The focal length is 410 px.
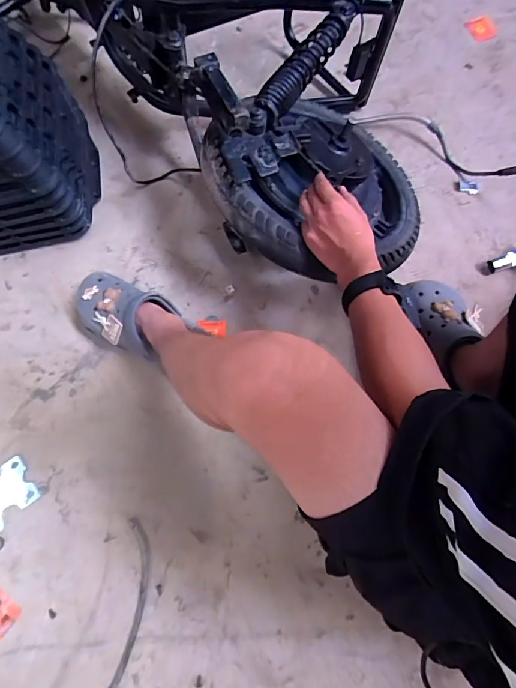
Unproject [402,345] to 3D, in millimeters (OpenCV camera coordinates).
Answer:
(141, 1, 405)

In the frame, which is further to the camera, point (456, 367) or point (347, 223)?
point (456, 367)

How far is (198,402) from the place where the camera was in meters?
0.375

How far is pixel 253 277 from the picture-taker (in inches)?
30.31

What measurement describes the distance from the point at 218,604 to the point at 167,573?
0.086 meters

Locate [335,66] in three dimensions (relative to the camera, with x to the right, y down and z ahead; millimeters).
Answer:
(179, -642, 959)

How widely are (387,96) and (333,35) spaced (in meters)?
0.309

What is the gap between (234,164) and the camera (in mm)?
572

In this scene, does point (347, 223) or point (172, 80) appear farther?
point (172, 80)

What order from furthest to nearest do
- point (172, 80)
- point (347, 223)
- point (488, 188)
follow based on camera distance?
1. point (488, 188)
2. point (172, 80)
3. point (347, 223)

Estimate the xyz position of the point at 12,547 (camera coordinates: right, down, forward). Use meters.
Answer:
(-0.366, 0.304, 0.619)

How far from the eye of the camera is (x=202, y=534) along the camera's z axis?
620mm

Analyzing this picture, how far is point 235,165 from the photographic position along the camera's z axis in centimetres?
57.0

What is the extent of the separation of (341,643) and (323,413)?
450mm

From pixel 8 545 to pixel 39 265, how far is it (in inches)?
18.98

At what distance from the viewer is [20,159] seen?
0.624m

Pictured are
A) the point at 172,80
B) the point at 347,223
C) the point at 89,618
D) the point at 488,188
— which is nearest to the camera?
the point at 347,223

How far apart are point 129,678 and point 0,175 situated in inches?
29.27

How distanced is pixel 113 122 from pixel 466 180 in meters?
0.750

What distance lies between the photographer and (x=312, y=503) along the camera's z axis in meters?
0.327

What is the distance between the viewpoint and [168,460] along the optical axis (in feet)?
2.153

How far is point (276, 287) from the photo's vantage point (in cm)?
75.9

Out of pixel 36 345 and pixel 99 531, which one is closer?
pixel 99 531
